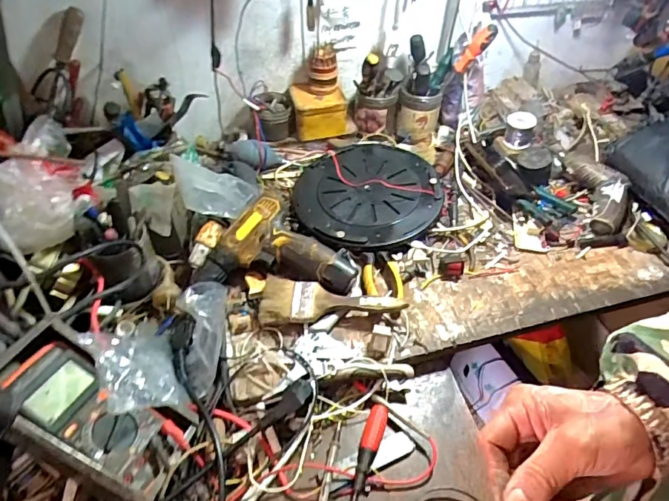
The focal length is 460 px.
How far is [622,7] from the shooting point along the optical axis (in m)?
0.995

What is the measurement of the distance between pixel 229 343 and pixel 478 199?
1.653 ft

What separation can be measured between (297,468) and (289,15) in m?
0.759

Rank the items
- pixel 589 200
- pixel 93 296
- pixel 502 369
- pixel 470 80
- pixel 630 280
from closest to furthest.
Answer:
pixel 93 296
pixel 630 280
pixel 589 200
pixel 470 80
pixel 502 369

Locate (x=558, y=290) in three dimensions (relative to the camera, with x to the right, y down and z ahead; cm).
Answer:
(33.5, 6.0, 68.9)

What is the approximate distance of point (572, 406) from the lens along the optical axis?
33.0 centimetres

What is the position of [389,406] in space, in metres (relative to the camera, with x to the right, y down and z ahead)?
(0.068, 0.194, 0.573)

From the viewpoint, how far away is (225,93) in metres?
0.887

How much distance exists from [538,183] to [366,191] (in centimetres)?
33.5

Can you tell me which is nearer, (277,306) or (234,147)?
(277,306)

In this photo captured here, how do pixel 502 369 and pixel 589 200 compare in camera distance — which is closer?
pixel 589 200

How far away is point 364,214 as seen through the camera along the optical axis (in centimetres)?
74.9

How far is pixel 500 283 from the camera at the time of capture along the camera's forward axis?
0.697 m

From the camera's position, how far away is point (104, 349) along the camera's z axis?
50.8 centimetres

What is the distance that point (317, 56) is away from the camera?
0.919 metres

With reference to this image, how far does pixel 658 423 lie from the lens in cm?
30.6

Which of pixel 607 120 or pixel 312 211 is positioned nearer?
pixel 312 211

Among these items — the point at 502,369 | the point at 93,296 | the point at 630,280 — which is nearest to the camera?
the point at 93,296

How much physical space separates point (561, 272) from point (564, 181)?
248 mm

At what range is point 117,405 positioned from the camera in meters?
0.462

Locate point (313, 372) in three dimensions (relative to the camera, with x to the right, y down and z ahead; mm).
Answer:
(-26, 151, 569)

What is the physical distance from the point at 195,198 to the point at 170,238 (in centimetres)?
7.3
